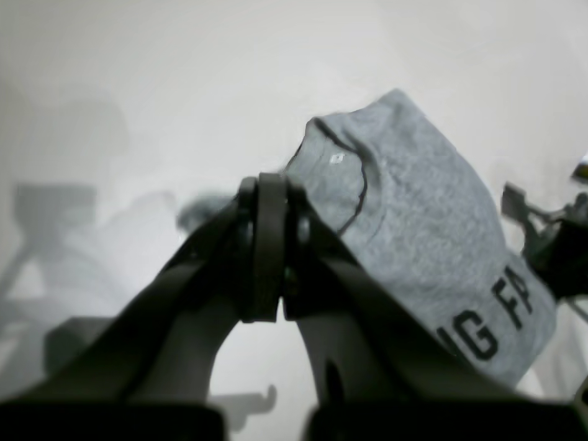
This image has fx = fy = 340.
Operator: How far away does the spot at (451, 260) sit from the point where this was shot, in centimeters? Leave out the unit.
Robot: 32.0
Operator: How far from the camera would you say the spot at (568, 181) is, in centimeters? Leave out the unit.
Robot: 42.7
Operator: In terms of distance from the camera, by what margin does the spot at (466, 179) exceed the spot at (14, 189), in centimeters? Leave out the unit.
Robot: 15.0
Operator: distance the spot at (280, 78) and the spot at (568, 181)
Give it in centimeters. Leave out the unit.
Robot: 36.8
Operator: depth from camera for the spot at (437, 277)
Give it in centimeters. Leave out the unit.
Robot: 31.1
